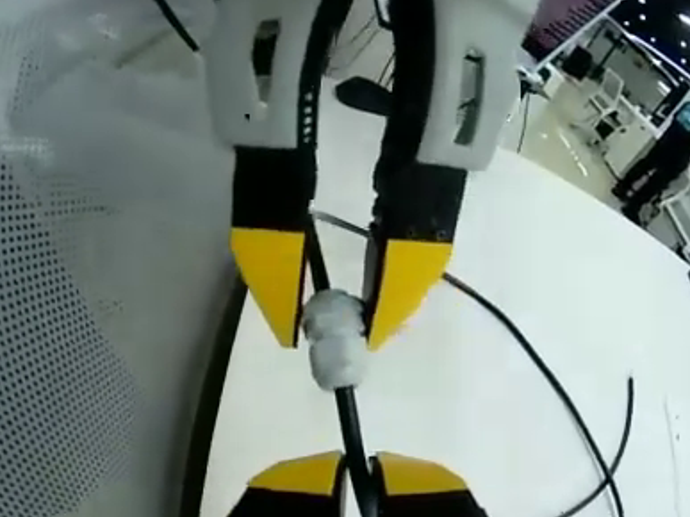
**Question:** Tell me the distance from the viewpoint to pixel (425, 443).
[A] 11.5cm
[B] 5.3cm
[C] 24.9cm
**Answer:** C

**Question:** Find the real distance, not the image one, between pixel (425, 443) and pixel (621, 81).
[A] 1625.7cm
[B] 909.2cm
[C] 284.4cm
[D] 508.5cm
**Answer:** D

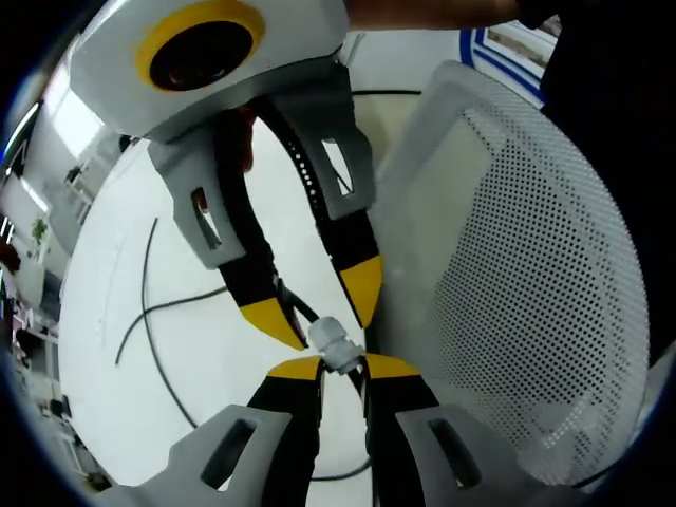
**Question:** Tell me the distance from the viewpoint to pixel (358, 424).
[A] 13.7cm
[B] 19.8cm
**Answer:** B

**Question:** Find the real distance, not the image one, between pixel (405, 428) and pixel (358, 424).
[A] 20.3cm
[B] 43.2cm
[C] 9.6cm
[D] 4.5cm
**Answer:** A

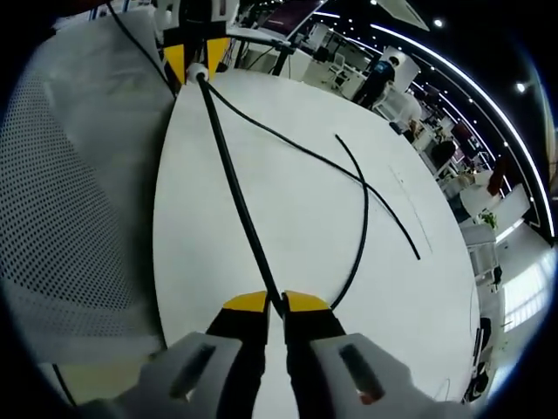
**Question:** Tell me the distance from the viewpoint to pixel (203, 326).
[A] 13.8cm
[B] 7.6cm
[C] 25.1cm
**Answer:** A

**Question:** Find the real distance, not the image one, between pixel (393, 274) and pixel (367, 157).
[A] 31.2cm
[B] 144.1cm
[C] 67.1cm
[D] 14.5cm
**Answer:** A

